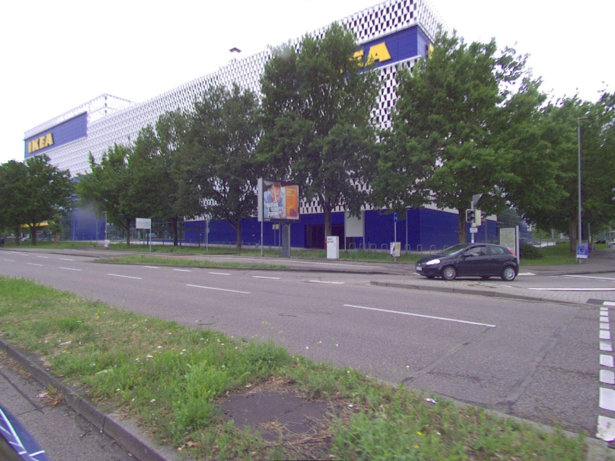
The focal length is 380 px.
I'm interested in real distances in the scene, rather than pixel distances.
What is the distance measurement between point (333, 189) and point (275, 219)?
24.3ft

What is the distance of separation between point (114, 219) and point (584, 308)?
186 feet

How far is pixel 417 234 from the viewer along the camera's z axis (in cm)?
4183

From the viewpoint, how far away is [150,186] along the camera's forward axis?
2064 inches

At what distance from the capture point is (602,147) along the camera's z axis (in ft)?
92.0

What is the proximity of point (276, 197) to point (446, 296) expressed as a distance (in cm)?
1866

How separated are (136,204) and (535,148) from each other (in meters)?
42.1

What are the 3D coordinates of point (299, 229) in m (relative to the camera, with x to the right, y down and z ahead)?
(-1.07, -0.19, 51.66)

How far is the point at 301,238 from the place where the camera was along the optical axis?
169 ft

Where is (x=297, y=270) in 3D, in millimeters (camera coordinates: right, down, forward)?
(-494, 1899, 18841)

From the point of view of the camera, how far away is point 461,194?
27.5m

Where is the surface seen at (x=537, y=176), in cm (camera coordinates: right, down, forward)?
(1375, -312, 2280)

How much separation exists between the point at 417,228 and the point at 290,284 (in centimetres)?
3202

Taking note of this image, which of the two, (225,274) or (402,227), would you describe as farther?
(402,227)

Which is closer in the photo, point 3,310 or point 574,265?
point 3,310

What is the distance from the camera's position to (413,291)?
398 inches

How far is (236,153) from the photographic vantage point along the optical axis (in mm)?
41831

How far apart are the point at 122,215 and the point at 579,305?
5700 cm

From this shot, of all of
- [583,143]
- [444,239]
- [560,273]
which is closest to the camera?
[560,273]

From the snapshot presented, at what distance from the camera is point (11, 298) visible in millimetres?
8096

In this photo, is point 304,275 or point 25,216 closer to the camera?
point 304,275

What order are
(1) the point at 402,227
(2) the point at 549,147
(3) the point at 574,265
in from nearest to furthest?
(2) the point at 549,147 → (3) the point at 574,265 → (1) the point at 402,227

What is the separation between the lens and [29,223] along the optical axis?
6699 cm
